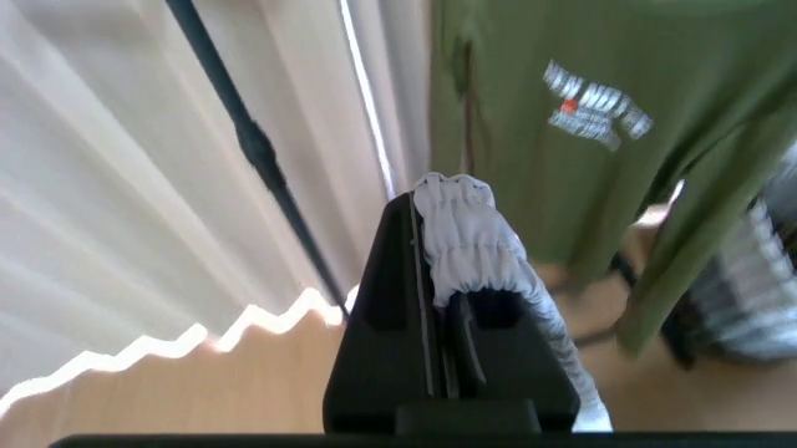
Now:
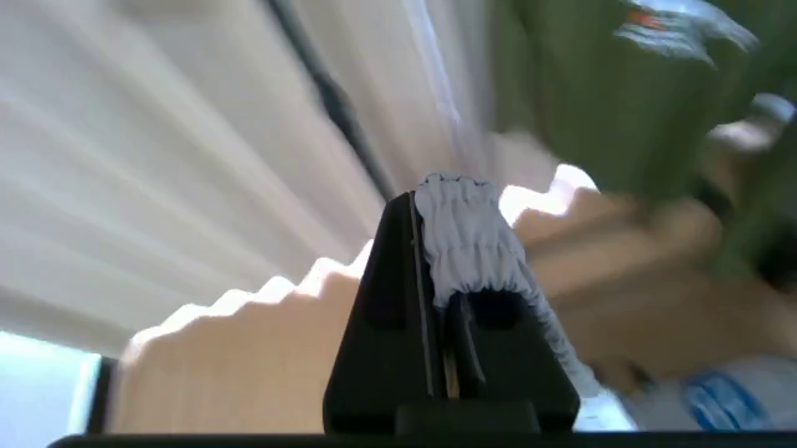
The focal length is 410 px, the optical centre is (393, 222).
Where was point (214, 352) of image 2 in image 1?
[109, 410]
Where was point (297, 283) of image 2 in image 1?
[220, 332]
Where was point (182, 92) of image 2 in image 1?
[101, 120]
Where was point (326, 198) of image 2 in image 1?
[256, 245]
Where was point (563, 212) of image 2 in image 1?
hidden
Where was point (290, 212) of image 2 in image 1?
[215, 257]
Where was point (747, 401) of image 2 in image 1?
out of view
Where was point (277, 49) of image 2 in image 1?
[212, 88]
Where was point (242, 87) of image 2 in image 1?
[170, 122]
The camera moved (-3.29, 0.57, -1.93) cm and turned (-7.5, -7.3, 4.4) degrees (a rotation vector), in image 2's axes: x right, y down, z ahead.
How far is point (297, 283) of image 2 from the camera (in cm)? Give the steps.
In image 1: (220, 332)
Lens distortion: small
With the camera's turn undone = (220, 332) rotated by (7.5, 7.3, -4.4) degrees = (289, 283)
Disparity in x = 289 - 297 = -8 px, too small to triangulate
Depth by eye ≈ 138.5 cm
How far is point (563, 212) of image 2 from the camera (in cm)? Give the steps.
In image 1: hidden, so can't triangulate
Depth by eye ≈ 117.9 cm
